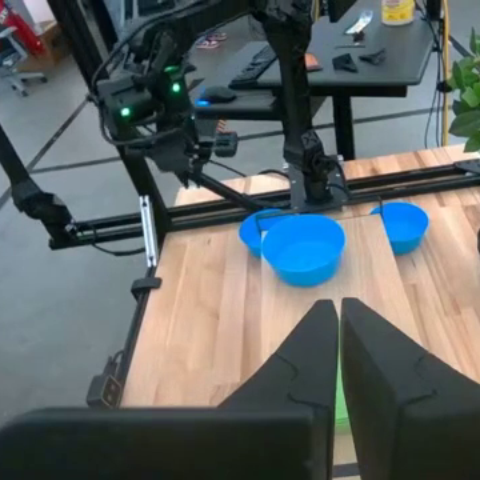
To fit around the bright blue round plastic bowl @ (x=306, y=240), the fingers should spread 11.1 centimetres.
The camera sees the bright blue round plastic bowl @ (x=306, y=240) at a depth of 64.4 centimetres.
